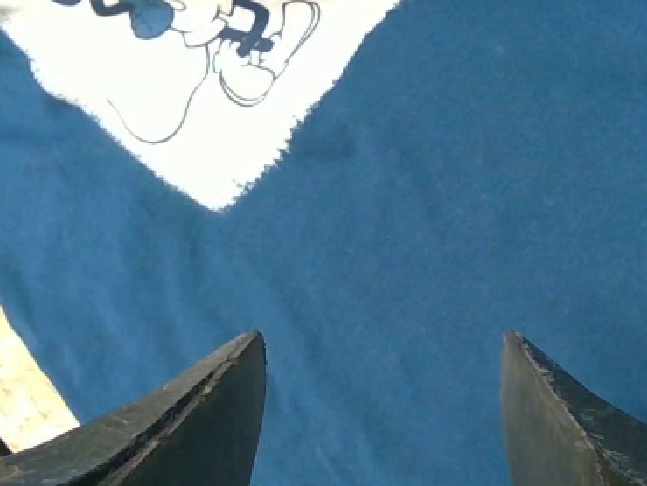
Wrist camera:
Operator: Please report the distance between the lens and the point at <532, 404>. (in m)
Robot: 0.109 m
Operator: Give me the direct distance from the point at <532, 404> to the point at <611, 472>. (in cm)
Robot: 3.8 cm
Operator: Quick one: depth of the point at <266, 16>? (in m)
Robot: 0.266 m
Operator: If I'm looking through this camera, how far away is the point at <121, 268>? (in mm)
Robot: 303 mm
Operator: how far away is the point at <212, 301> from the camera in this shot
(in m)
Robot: 0.284 m
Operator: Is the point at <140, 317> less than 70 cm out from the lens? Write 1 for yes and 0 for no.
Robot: 1
